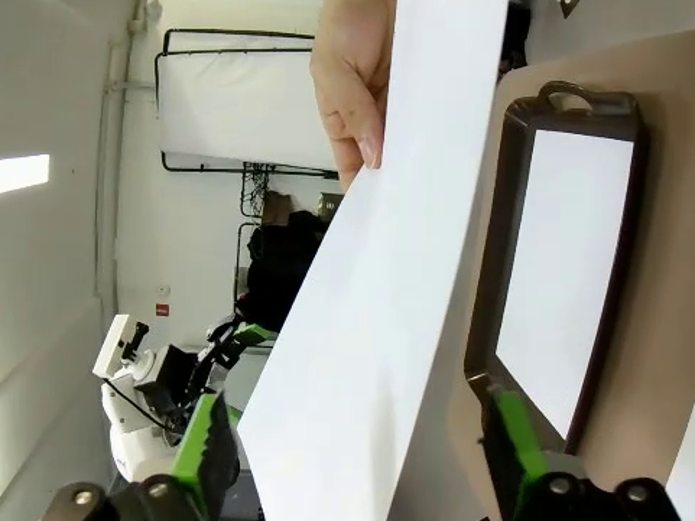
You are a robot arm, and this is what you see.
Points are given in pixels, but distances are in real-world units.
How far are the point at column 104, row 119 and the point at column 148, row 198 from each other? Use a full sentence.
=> The distance of the point at column 104, row 119 from the point at column 148, row 198 is about 79 cm.
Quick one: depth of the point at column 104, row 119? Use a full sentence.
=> Along the camera's viewing axis, the point at column 104, row 119 is 367 cm out.
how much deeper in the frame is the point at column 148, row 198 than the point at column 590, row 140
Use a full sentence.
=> With the point at column 590, row 140 set to zero depth, the point at column 148, row 198 sits at 370 cm.
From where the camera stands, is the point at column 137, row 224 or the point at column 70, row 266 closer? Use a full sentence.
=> From the camera's viewpoint, the closer of the point at column 137, row 224 and the point at column 70, row 266 is the point at column 70, row 266.
